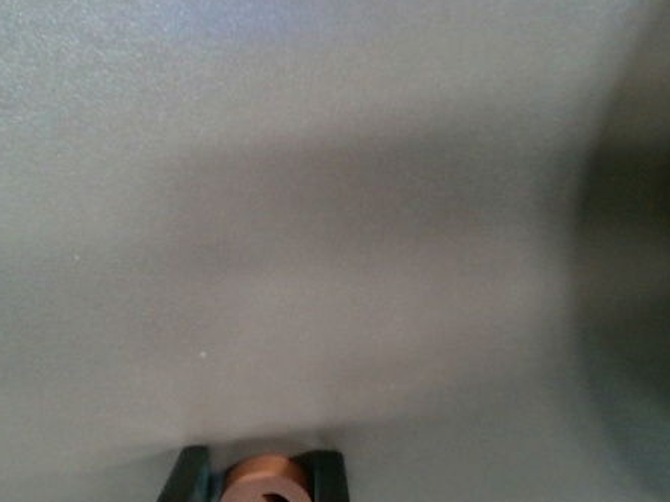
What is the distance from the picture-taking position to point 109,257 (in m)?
0.139

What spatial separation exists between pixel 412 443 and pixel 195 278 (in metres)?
0.071

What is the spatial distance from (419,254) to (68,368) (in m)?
0.093

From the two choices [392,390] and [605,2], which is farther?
[392,390]

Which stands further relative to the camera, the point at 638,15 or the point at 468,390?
the point at 468,390

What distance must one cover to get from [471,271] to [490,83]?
0.044 meters

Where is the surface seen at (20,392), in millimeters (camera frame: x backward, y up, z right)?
(-146, -37, -82)

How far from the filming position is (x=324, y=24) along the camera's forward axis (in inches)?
5.10

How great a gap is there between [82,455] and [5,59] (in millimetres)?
101

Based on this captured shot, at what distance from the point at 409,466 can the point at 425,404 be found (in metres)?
0.019

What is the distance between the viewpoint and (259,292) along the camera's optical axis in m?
0.143

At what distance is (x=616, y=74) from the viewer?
0.134 meters

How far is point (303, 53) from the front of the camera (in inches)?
5.14

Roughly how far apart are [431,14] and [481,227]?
0.049 meters

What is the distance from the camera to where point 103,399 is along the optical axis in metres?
0.148

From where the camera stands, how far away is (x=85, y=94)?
0.427ft

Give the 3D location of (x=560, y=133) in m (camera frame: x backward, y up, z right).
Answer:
(-0.137, 0.027, 0.051)

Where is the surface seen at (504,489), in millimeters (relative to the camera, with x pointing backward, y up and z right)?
(-159, -65, 46)

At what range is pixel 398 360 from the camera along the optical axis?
149 millimetres

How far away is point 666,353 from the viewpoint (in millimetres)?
150
